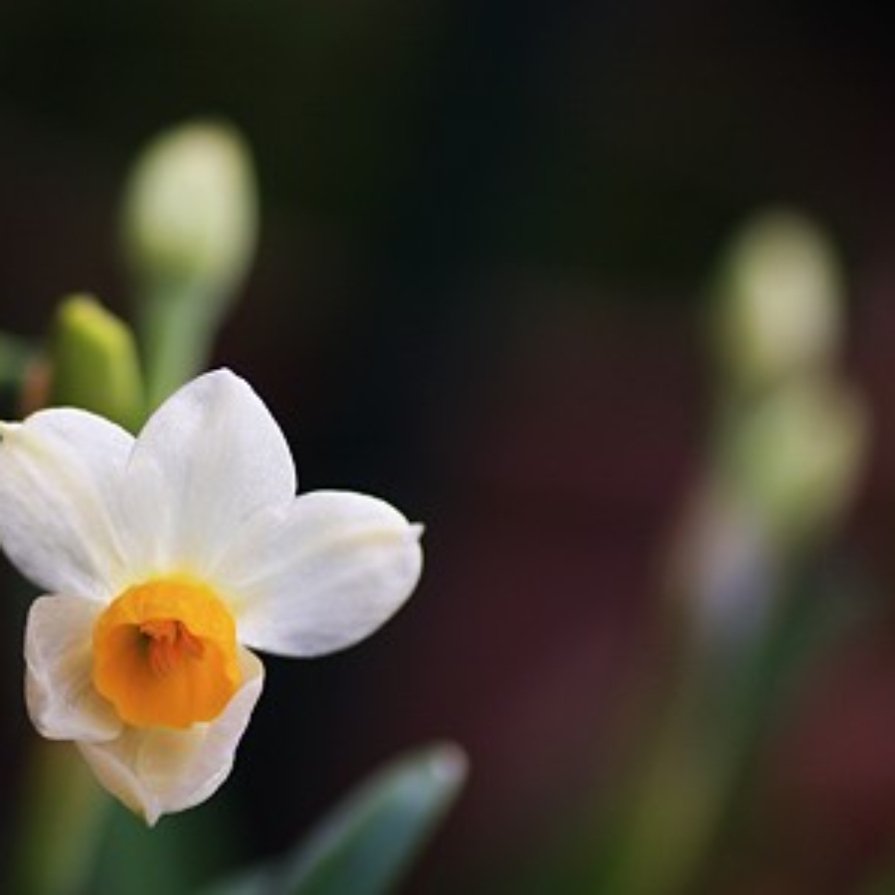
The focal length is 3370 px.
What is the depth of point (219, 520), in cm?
24.1
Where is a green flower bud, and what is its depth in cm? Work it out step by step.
Position in the image: (192, 213)
Opposite edges: (183, 287), (201, 123)
Apparent size = sqrt((201 - 183)^2 + (287 - 123)^2) = 165 px
Actual size ≈ 1.5 cm
Depth = focal length * actual size / apparent size = 3370 * 1.5 / 165 = 30.6 cm
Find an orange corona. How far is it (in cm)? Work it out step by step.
Position in the image: (165, 654)
Opposite edges: (144, 583), (189, 726)
Apparent size = sqrt((189 - 144)^2 + (726 - 583)^2) = 150 px
Actual size ≈ 1.1 cm
Depth = focal length * actual size / apparent size = 3370 * 1.1 / 150 = 24.7 cm
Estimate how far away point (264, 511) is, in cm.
24.0
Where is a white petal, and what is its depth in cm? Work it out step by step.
Position in the image: (320, 574)
Opposite edges: (234, 610), (419, 532)
Apparent size = sqrt((419 - 234)^2 + (610 - 532)^2) = 201 px
Actual size ≈ 1.4 cm
Depth = focal length * actual size / apparent size = 3370 * 1.4 / 201 = 23.5 cm
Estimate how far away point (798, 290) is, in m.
0.389
